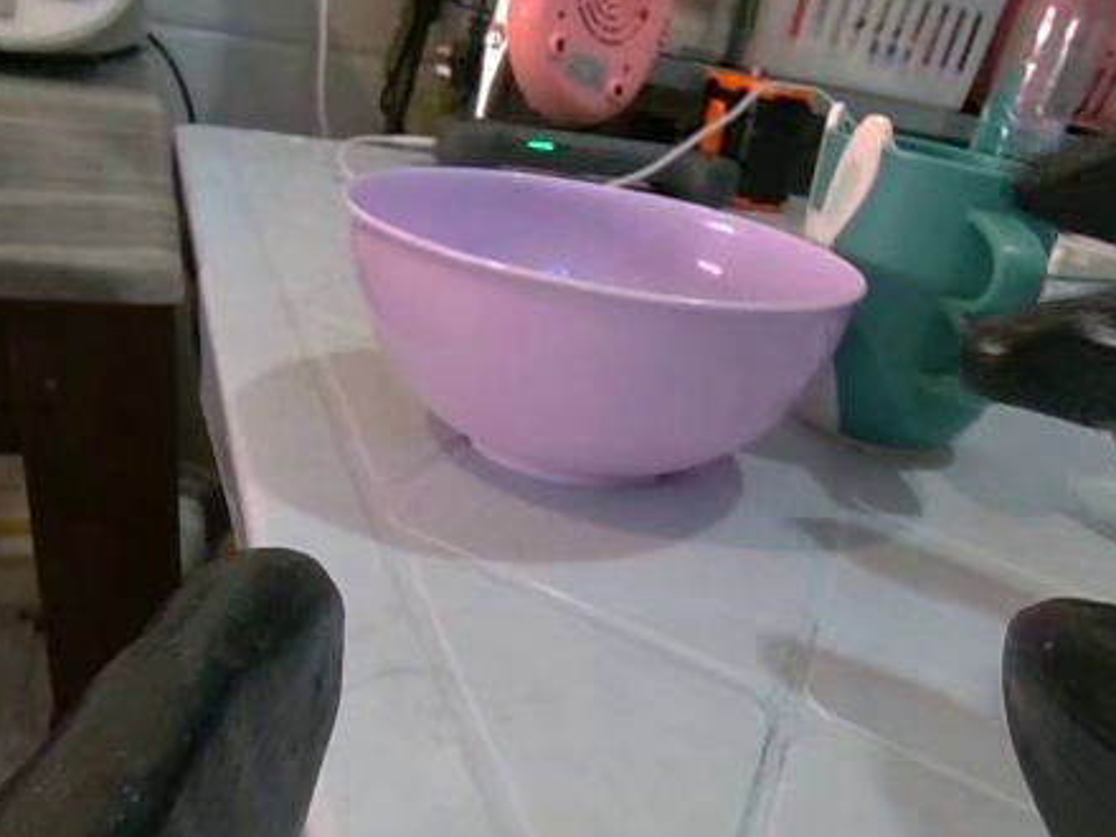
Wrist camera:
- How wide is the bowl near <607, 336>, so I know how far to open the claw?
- 109 mm
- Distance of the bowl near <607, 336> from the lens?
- 218 mm
